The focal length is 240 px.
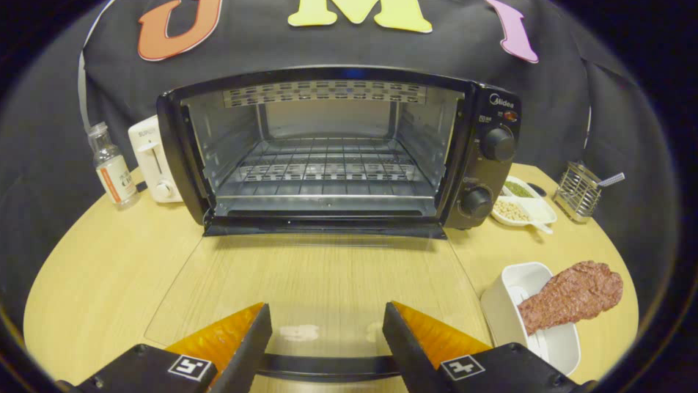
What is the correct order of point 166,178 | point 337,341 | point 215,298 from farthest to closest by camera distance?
point 166,178 → point 215,298 → point 337,341

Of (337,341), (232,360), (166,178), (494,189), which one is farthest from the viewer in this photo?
(166,178)

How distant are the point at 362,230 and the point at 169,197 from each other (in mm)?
301

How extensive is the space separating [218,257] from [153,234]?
0.14 meters

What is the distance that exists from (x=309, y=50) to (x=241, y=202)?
1.477ft

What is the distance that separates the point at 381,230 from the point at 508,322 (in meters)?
0.17

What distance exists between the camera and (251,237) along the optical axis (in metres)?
0.25

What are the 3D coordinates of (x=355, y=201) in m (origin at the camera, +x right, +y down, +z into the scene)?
(0.007, 0.006, 0.255)

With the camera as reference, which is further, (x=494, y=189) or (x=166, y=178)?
(x=166, y=178)

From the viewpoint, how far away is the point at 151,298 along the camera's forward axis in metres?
0.16

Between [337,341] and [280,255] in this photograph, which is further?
[280,255]

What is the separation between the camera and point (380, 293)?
193 mm

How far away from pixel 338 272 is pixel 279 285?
58mm

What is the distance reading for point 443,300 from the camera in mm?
184

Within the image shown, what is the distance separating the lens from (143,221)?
0.886 feet

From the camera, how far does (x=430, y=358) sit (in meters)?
0.07

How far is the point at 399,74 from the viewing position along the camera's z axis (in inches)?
6.35

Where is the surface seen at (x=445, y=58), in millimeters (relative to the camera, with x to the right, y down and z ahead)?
(249, -405, 453)

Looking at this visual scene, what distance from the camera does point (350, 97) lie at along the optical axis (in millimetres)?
238

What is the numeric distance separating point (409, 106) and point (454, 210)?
0.20 metres

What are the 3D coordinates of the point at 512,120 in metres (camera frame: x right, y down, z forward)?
(0.154, -0.085, 0.169)

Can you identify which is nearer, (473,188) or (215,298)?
(215,298)

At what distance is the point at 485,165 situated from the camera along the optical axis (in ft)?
0.65
